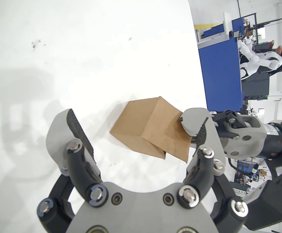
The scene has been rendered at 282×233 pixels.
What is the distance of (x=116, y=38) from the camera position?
0.755 feet

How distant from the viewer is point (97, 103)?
208 mm

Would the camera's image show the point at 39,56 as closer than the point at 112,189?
No

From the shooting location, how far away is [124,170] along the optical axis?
0.256 meters

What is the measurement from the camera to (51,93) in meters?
0.159

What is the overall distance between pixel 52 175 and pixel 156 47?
1.157 feet

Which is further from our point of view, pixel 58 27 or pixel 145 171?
pixel 145 171

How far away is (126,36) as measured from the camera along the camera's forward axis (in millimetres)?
248

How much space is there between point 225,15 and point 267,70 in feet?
3.381

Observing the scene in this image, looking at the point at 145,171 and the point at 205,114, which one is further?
the point at 145,171

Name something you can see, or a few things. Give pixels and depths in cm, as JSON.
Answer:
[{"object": "carton", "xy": [147, 126], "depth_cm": 17.2}]

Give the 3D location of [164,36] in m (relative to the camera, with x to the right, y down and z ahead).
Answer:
(0.069, -0.235, 0.347)

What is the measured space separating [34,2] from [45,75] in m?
0.093

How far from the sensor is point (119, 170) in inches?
9.78

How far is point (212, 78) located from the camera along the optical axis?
3.356 ft

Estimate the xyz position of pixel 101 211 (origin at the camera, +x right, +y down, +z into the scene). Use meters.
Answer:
(-0.018, 0.044, 0.055)

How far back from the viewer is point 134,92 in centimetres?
27.2

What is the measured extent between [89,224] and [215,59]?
1.183m
